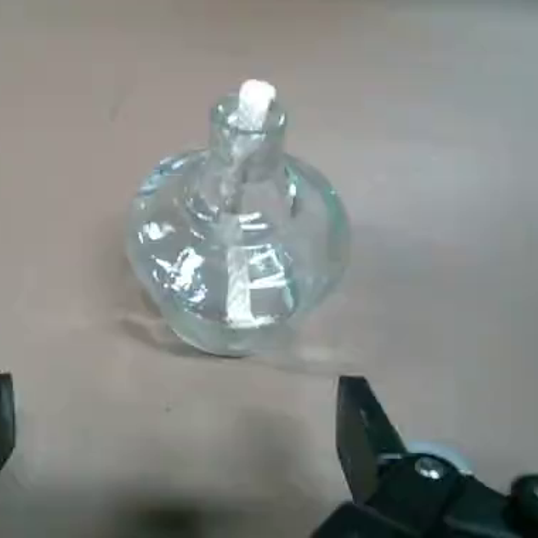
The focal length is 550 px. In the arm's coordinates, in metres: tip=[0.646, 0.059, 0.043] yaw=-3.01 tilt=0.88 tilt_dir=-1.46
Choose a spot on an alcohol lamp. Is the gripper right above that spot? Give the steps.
Alcohol lamp: at (239, 239)
Going straight down, the gripper lands at: (181, 439)
Offset right in the picture ≈ 0.018 m
Offset up in the picture ≈ 0.049 m
Picture right, in the arm's axes = (cos(yaw), sin(yaw)) = (cos(-3.01), sin(-3.01)) = (-0.991, -0.131)
Picture up, in the arm's axes = (-sin(yaw), cos(yaw)) = (0.131, -0.991)
Move = offset right * picture right + offset up * picture up = 0.018 * (-0.991, -0.131) + 0.049 * (0.131, -0.991) = (-0.011, -0.051) m
Goal = tip + move = (0.646, 0.059) + (-0.011, -0.051) = (0.635, 0.008) m
Length of the move = sqrt((-0.011)^2 + (-0.051)^2) = 0.052 m
Lined up (within 0.02 m)? 0.052 >= 0.02, so no
